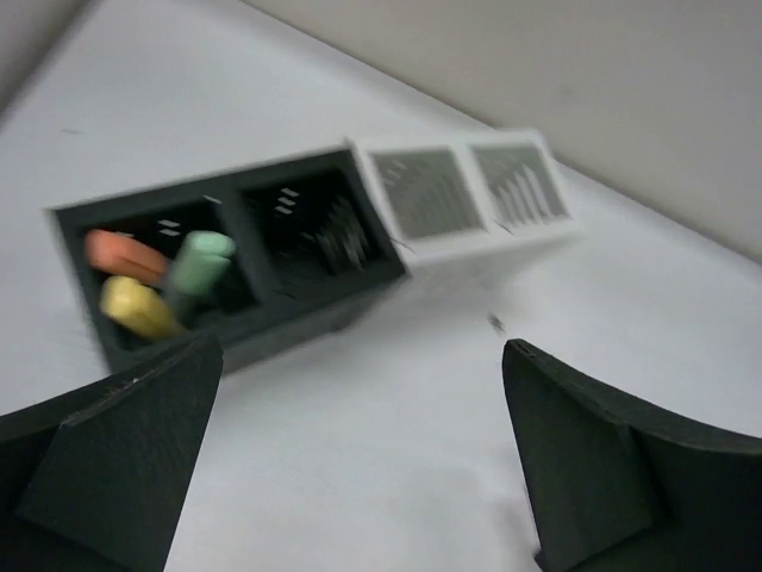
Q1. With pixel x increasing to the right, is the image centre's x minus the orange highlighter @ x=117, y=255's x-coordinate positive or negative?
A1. Positive.

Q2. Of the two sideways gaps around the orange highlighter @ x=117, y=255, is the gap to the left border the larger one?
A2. No.

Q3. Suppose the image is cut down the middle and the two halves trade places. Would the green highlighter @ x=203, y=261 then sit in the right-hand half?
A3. Yes.

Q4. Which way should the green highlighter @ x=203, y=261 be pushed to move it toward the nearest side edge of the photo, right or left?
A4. Left.

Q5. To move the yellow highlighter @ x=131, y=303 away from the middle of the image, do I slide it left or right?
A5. Left.

